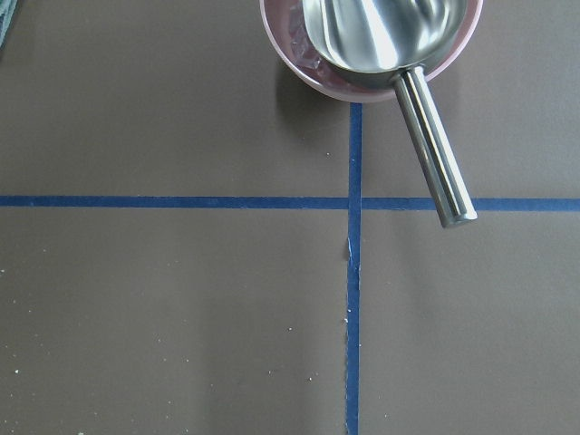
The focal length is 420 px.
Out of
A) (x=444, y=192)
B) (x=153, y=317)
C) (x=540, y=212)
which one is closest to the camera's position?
(x=444, y=192)

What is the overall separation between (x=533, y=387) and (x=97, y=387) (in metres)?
0.355

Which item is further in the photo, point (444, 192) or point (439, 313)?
point (439, 313)

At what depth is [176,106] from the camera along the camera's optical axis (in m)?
0.366

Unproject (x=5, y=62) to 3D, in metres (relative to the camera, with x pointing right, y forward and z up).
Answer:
(-0.266, 0.388, 0.143)

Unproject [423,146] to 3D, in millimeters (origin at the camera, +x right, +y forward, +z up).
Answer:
(75, 237, 39)

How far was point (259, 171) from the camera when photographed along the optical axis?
0.354 meters

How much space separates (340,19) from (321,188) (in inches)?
5.11

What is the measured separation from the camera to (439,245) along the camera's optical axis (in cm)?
33.4

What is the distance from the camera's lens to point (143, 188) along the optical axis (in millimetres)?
365

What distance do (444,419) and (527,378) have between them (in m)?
0.071

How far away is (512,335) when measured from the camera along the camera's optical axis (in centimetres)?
32.3

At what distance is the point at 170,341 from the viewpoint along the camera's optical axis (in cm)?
35.5

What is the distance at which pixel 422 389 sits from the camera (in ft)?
1.079

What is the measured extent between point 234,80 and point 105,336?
0.248 metres

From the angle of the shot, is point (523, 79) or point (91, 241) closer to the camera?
point (523, 79)

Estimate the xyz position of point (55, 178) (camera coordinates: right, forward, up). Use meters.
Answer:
(-0.211, 0.375, 0.033)

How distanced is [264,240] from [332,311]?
0.080m

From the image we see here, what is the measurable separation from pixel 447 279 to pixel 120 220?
278 millimetres

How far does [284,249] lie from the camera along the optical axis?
34.8 cm

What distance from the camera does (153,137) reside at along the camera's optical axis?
0.367 meters

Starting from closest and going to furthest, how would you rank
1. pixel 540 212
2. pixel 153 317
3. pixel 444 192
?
pixel 444 192 < pixel 540 212 < pixel 153 317

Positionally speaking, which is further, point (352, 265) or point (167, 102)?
point (167, 102)
